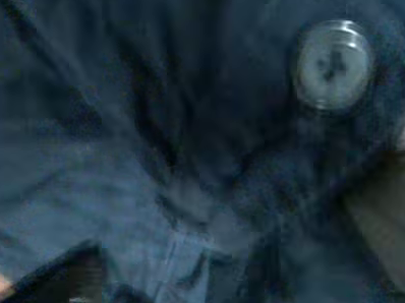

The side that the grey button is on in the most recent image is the right.
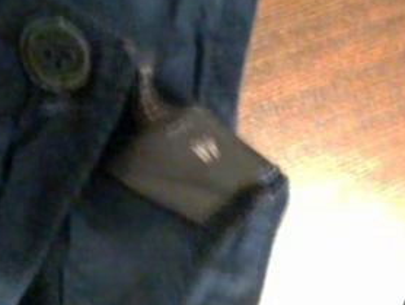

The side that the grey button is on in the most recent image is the left.
